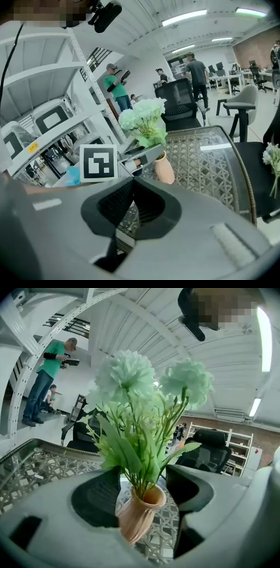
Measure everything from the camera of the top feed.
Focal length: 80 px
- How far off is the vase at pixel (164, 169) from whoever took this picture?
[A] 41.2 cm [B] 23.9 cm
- B
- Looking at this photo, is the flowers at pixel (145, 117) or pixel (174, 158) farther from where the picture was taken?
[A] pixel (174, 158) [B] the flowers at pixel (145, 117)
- A
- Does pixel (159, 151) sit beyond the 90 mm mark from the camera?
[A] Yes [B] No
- A
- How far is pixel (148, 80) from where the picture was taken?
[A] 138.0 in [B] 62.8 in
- A
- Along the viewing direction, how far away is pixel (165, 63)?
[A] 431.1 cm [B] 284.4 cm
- B
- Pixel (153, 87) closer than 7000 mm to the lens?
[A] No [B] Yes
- B
